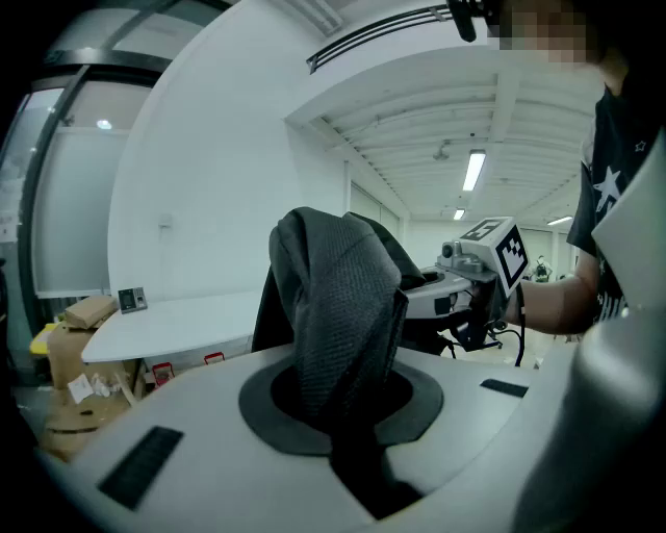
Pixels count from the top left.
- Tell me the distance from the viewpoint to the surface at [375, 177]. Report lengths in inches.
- It's roughly 109.7in from the lens.
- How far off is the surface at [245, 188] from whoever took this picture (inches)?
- 43.0in or so.
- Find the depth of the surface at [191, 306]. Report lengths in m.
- Maybe 0.688m.
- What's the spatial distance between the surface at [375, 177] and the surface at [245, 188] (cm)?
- They're about 251.9cm apart.
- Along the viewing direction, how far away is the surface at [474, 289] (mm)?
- Roughly 136mm from the viewpoint.
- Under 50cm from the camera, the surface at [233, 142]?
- No.
